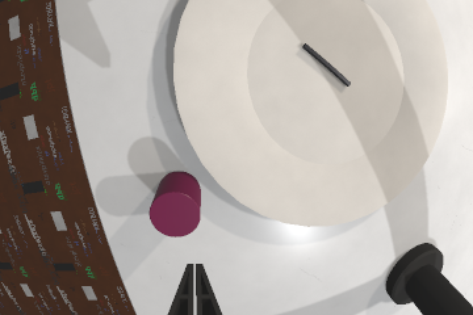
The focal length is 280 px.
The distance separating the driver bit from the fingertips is 0.19m.
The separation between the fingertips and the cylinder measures 0.09m.
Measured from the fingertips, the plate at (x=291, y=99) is 0.16m away.
